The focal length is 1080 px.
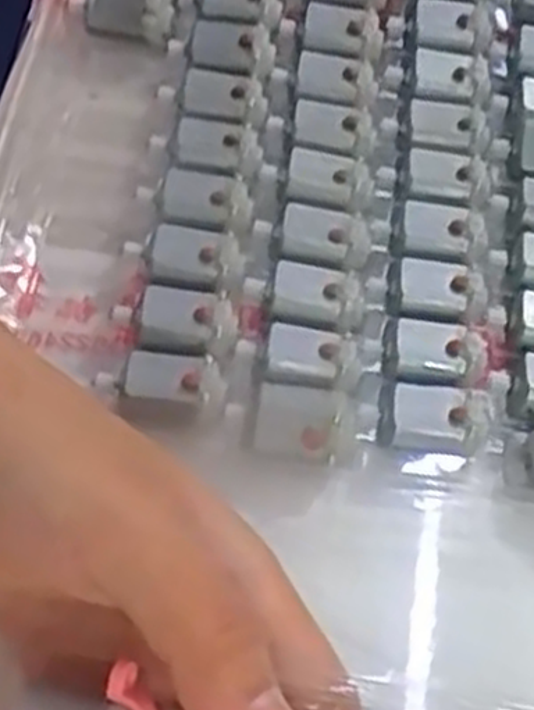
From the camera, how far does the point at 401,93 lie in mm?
372

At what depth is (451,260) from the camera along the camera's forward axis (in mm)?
324

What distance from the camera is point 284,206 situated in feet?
1.085

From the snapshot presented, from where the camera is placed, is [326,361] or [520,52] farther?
[520,52]

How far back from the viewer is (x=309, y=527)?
29.2cm

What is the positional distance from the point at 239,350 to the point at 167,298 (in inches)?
0.98

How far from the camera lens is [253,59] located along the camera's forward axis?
369 millimetres

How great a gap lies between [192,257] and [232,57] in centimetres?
8.8

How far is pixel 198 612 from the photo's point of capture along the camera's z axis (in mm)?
198

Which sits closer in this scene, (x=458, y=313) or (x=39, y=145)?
(x=458, y=313)

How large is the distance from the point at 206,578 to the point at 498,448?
0.122m

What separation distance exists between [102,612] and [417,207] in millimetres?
164

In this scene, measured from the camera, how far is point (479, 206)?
0.340 metres

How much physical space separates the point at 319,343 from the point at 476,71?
0.125 m

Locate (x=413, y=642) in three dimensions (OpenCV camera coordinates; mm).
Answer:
(40, 79, 287)

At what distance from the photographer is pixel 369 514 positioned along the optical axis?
0.940 ft

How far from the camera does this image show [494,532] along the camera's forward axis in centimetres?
28.5

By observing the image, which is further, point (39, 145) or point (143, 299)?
point (39, 145)

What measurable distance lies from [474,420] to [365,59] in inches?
5.57

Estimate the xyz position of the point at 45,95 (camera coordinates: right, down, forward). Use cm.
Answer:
(-7.2, -8.4, 37.0)

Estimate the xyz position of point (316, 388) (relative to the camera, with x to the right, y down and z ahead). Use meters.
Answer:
(0.013, 0.009, 0.294)
